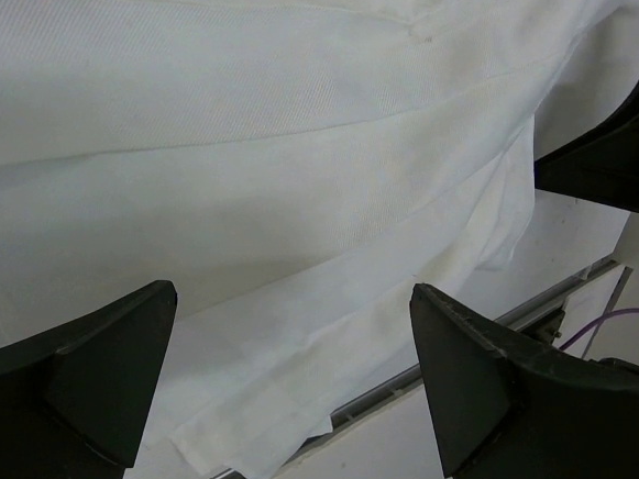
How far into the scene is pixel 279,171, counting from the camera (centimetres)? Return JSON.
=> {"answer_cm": 22.8}
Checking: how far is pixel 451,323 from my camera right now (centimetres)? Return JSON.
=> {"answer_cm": 10.8}
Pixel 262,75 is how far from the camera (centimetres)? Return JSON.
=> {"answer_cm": 20.0}
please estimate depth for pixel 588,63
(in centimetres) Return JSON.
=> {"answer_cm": 38.3}
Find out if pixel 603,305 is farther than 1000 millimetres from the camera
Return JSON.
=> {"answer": false}
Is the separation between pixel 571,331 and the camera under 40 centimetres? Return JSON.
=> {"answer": false}
